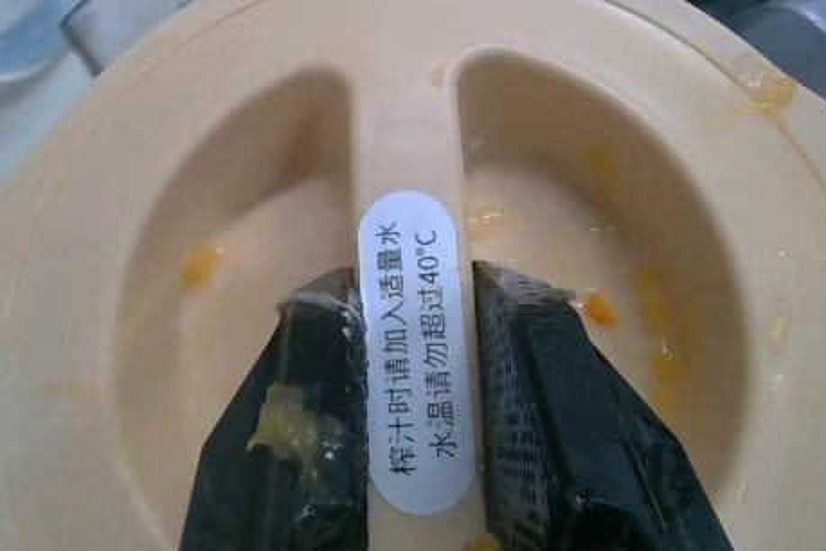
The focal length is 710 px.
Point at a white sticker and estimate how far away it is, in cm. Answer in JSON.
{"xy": [420, 415], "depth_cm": 8.6}
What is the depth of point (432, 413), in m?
0.09
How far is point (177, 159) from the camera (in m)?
0.11
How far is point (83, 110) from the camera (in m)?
0.12
